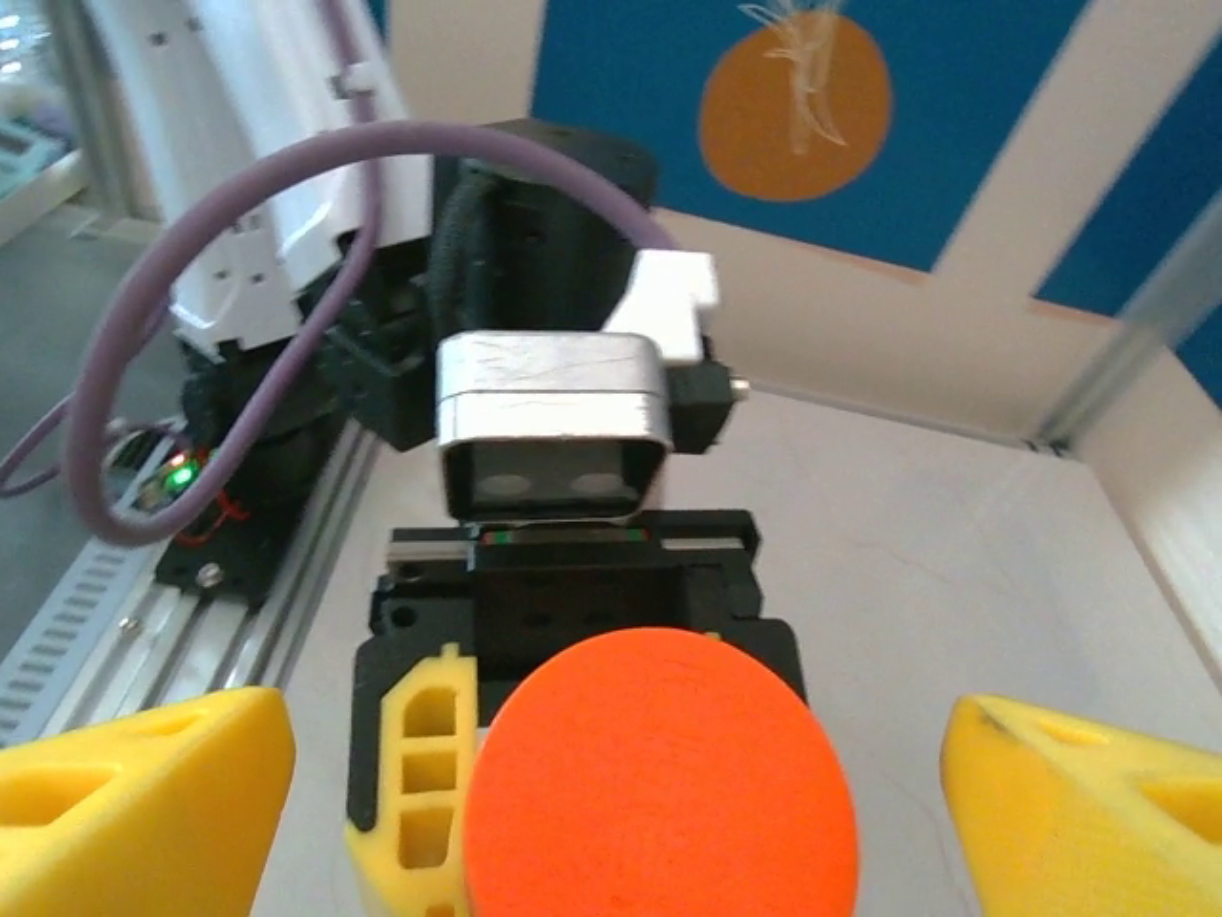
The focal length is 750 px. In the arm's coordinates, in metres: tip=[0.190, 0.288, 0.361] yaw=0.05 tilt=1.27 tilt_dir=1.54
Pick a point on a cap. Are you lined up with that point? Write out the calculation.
Cap: pixel (659, 774)
Going straight down, the gripper lands at: (616, 729)
Gap right in the image: about 0.006 m
Gap up in the image: about -0.005 m
Image right, in the arm's axes = (cos(yaw), sin(yaw)) = (cos(0.05), sin(0.05)) = (0.999, 0.050)
Image up, in the arm's axes = (-sin(yaw), cos(yaw)) = (-0.050, 0.999)
Move = gap right * image right + gap up * image up = 0.006 * (0.999, 0.050) + (-0.005) * (-0.050, 0.999) = (0.006, -0.005) m
Target = tip + move = (0.190, 0.288) + (0.006, -0.005) = (0.196, 0.283) m
Length of the move = sqrt(0.006^2 + (-0.005)^2) = 0.008 m
Lined up (within 0.02 m)? 0.008 < 0.02, so yes
